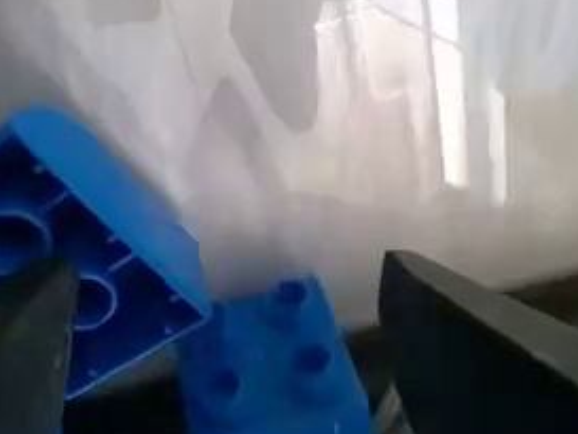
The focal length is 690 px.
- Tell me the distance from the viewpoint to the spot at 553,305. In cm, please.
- 15.3 cm, roughly.
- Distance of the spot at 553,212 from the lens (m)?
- I'd estimate 0.142 m.
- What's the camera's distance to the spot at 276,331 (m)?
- 0.127 m from the camera.
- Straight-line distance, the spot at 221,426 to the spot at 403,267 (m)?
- 0.041 m
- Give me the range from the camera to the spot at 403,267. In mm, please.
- About 105 mm.
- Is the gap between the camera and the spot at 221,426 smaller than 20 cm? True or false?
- True
